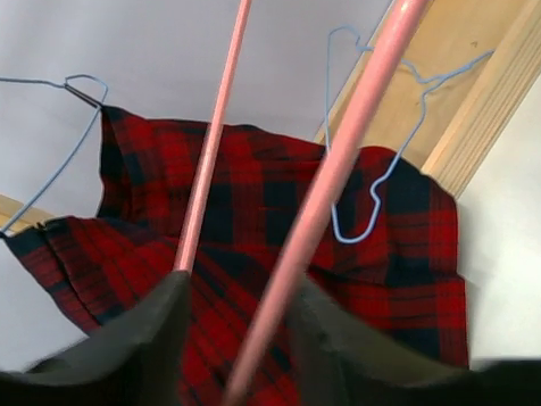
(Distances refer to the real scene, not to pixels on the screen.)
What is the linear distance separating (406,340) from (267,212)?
209 millimetres

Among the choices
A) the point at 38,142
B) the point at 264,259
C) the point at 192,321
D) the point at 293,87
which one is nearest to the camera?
the point at 192,321

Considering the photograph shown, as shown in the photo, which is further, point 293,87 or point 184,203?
point 293,87

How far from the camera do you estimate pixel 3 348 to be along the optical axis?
2.232ft

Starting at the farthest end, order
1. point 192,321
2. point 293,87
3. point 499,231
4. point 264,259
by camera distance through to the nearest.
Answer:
point 293,87 > point 264,259 > point 499,231 > point 192,321

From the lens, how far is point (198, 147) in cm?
51.5

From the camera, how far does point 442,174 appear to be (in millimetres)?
453

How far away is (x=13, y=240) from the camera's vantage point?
28.6 cm

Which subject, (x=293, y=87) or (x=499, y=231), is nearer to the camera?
(x=499, y=231)

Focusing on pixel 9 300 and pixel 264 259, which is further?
pixel 9 300

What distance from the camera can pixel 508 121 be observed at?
0.460 metres

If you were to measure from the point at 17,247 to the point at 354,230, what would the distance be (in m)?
0.313

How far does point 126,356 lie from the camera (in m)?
0.074

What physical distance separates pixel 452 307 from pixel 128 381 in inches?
15.24

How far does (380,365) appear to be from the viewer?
0.071 metres

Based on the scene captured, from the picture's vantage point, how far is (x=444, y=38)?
58.3cm

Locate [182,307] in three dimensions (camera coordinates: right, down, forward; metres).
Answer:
(-0.026, 0.030, 0.127)

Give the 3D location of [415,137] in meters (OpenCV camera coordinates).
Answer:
(0.177, -0.080, 0.556)

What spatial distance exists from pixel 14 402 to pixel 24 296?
2.407 ft

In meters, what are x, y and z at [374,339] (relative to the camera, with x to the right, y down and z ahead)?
(0.021, 0.027, 0.088)

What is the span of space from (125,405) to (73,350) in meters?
0.019

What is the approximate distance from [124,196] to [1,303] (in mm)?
347

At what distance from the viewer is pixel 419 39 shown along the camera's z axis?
24.50 inches
